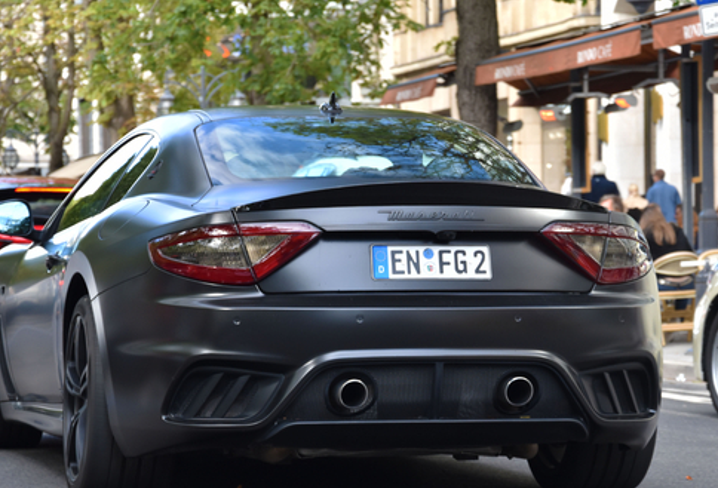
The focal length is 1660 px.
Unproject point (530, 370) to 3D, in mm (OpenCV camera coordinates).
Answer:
(556, 409, 5385)

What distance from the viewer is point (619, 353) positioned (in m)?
5.52

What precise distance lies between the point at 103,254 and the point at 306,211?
889 millimetres

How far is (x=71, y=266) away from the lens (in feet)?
20.0

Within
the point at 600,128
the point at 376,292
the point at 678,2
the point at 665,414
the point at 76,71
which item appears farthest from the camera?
the point at 76,71

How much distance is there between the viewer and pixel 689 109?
68.5 ft

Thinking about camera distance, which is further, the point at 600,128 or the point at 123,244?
the point at 600,128

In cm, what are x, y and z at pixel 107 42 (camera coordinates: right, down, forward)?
(-392, -314, 2586)

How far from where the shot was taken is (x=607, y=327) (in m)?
5.50

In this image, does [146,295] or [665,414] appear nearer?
[146,295]

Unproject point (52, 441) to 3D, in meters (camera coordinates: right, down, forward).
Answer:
(-1.54, 0.99, 8.33)

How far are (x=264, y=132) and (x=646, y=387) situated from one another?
5.40 feet

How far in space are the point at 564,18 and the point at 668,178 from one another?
4732mm

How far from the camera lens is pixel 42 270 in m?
6.83

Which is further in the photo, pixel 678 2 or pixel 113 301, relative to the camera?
pixel 678 2

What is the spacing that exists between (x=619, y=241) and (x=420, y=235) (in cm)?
76

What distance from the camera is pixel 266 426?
5251mm

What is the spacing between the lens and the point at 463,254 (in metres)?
5.38

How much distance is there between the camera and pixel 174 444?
17.6ft

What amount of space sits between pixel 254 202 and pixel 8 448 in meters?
3.12

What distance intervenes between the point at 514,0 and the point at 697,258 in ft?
70.7

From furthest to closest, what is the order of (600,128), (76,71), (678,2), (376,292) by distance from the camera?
(76,71)
(600,128)
(678,2)
(376,292)

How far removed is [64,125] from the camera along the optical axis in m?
41.7
